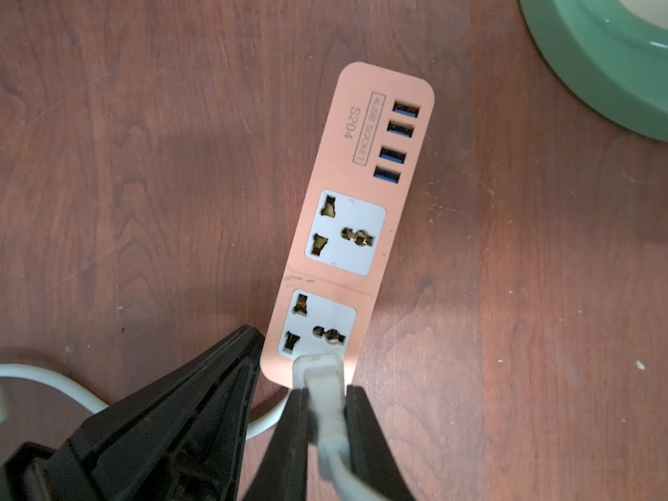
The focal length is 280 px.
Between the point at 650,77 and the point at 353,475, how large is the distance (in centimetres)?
21.4

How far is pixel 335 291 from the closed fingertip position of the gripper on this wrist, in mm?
70

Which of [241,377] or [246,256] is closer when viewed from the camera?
[241,377]

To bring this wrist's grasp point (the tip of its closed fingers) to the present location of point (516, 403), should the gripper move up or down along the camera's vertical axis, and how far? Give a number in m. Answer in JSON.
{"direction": "down", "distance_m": 0.037}

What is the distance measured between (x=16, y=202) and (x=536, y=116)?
0.34m

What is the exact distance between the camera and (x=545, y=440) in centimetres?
17.3

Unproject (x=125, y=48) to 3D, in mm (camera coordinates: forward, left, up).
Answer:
(185, 141, 127)

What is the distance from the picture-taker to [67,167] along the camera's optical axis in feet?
0.62

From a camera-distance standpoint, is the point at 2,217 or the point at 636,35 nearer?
the point at 636,35

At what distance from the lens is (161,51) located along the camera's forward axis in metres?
0.18

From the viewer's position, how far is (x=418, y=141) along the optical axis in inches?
5.99

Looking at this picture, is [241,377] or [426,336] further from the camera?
[426,336]

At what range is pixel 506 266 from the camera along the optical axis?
173 millimetres

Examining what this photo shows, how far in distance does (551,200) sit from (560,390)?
107 mm

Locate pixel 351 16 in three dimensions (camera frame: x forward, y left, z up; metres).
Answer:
(0.175, -0.011, 0.137)

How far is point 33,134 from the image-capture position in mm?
189

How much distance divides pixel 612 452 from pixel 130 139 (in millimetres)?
352

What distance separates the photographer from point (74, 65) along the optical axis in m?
0.19

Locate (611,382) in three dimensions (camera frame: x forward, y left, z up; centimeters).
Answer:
(17.1, -16.4, -7.3)

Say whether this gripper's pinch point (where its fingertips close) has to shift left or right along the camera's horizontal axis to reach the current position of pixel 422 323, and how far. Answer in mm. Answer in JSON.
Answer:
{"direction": "right", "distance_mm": 56}

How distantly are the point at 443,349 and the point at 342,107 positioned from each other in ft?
0.48

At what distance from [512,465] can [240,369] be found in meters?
0.17

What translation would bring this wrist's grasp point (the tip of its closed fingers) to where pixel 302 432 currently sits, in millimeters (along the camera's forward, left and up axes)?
(-22, 7, 5)

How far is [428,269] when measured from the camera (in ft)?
0.58

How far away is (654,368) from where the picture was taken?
169mm
